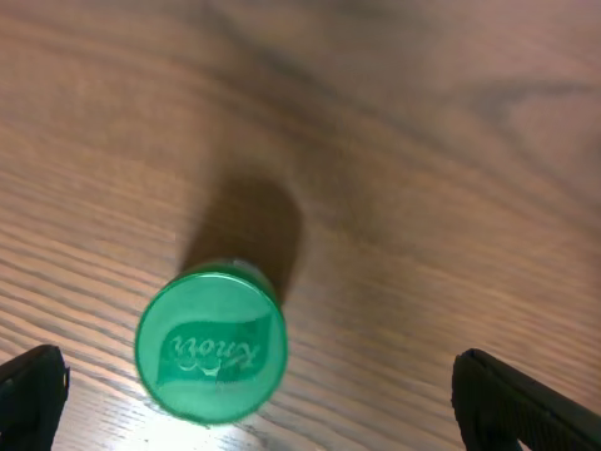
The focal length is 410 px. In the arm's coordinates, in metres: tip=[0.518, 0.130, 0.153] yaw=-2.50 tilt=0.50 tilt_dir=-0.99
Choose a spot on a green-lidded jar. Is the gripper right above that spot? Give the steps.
Green-lidded jar: pixel (212, 343)
Going straight down, the gripper lands at: (249, 311)
Offset right in the image ≈ -0.016 m
Offset up in the image ≈ -0.014 m
Image right, in the arm's axes = (cos(yaw), sin(yaw)) = (cos(-2.50), sin(-2.50)) = (-0.801, -0.598)
Image up, in the arm's axes = (-sin(yaw), cos(yaw)) = (0.598, -0.801)
Move = offset right · image right + offset up · image up = -0.016 · (-0.801, -0.598) + (-0.014) · (0.598, -0.801) = (0.004, 0.021) m
New position = tip + move = (0.518, 0.130) + (0.004, 0.021) = (0.522, 0.151) m
Length of the move = √(0.004² + 0.021²) = 0.021 m
Lined up (within 0.02 m)? 0.021 ≥ 0.02, so no
